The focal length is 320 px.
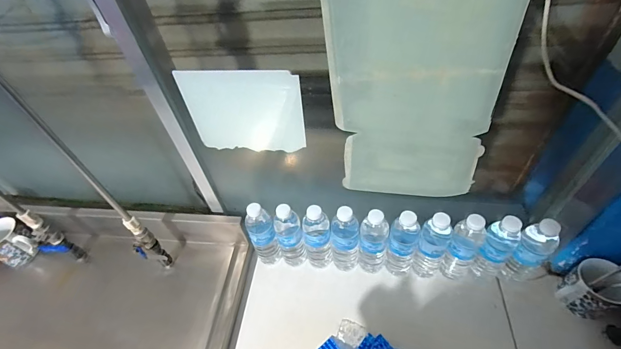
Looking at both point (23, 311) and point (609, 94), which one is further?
point (23, 311)

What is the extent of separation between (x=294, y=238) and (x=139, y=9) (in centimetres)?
49.7

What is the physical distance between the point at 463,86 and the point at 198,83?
1.297 feet

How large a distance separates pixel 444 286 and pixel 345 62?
55.3 cm

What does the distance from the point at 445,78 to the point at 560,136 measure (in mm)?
442

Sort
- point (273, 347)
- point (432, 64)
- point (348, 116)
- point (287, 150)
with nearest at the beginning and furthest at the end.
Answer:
point (432, 64) < point (348, 116) < point (287, 150) < point (273, 347)

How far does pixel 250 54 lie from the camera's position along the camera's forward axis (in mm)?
723

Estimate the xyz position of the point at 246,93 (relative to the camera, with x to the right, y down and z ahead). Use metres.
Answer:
(-0.105, -0.131, 0.518)

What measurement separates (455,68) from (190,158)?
0.492m

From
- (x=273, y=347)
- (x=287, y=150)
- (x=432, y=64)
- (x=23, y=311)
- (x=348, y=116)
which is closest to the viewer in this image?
(x=432, y=64)

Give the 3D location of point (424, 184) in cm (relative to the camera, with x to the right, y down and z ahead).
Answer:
(22.2, 1.9, 62.9)

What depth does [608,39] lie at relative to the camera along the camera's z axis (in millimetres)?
602

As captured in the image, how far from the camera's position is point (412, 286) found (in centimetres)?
72.7

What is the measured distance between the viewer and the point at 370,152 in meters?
0.574

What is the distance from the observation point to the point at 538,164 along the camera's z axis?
806 mm

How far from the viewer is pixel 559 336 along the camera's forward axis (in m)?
0.648

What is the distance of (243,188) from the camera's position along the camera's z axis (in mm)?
711

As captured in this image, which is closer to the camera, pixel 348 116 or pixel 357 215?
pixel 348 116

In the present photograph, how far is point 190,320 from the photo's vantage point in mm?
692

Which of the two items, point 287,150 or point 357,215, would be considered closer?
point 287,150

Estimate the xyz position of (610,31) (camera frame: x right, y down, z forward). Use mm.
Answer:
(548, -261, 596)

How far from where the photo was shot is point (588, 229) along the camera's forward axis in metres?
0.619

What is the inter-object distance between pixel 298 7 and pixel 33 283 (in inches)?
36.30
